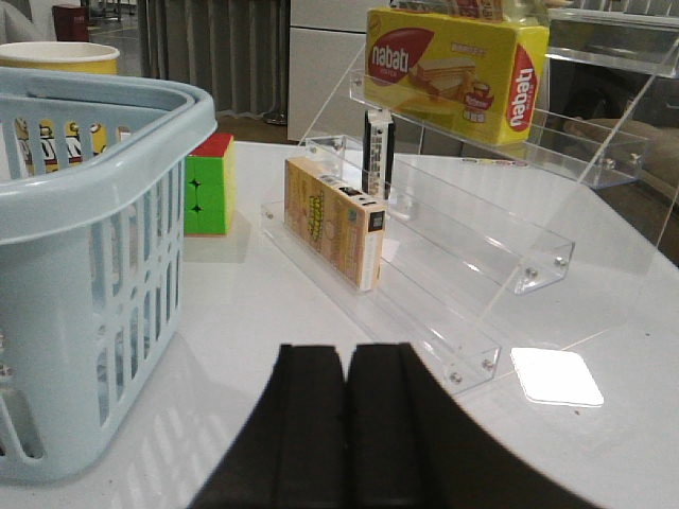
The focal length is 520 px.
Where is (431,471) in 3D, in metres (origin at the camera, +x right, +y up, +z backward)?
(0.013, -0.032, -0.074)

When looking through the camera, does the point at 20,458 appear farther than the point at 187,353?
No

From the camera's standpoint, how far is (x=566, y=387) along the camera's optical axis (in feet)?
1.273

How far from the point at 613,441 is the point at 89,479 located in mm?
323

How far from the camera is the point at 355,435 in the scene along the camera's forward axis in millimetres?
85

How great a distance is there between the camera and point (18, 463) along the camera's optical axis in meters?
0.275

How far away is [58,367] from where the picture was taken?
248mm

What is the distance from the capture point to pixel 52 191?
0.191 metres

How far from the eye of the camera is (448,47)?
44.7 centimetres

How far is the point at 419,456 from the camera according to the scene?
0.260 feet

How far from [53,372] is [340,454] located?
215 millimetres

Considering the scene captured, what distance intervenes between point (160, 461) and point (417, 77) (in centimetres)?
37.9

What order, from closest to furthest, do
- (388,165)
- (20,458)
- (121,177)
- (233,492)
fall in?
1. (233,492)
2. (121,177)
3. (20,458)
4. (388,165)

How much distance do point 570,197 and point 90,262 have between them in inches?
11.70

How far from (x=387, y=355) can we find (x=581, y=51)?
1.274 ft

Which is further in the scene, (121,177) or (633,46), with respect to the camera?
(633,46)

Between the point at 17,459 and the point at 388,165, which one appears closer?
the point at 17,459

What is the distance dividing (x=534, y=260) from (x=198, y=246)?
34.0 centimetres

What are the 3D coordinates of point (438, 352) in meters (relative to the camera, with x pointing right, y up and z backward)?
(0.081, -0.088, -0.415)

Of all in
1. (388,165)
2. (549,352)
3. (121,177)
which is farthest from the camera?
(388,165)

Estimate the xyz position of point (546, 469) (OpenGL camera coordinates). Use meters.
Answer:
(0.128, -0.138, -0.321)

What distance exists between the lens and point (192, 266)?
510mm

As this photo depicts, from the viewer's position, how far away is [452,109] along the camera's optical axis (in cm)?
46.0
